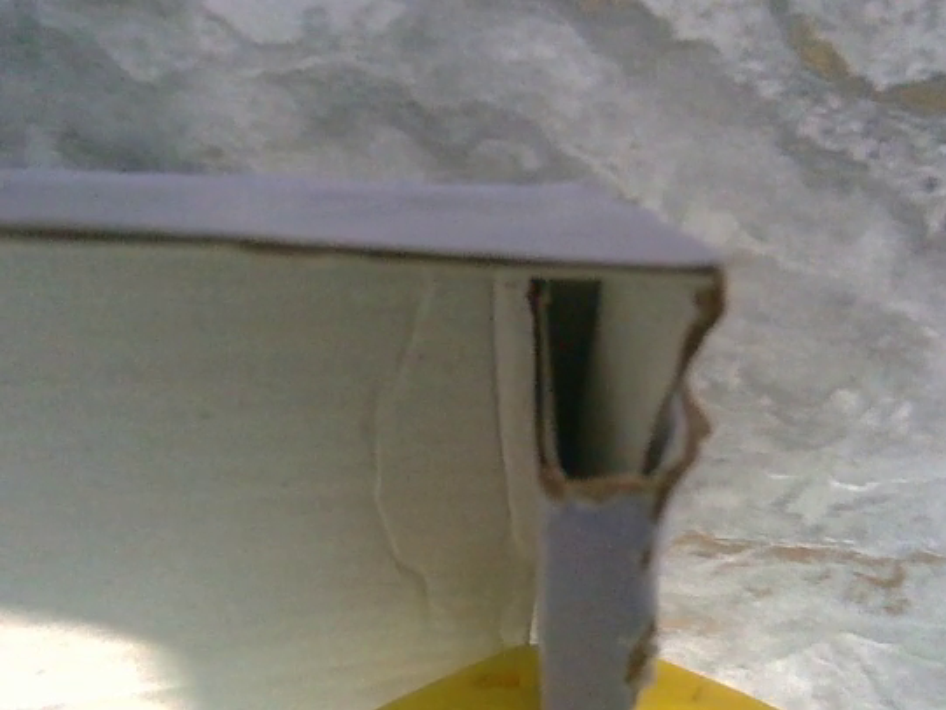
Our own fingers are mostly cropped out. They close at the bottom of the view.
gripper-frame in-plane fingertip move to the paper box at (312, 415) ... 3.4 cm left, 3.4 cm up
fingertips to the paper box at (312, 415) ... 5.0 cm
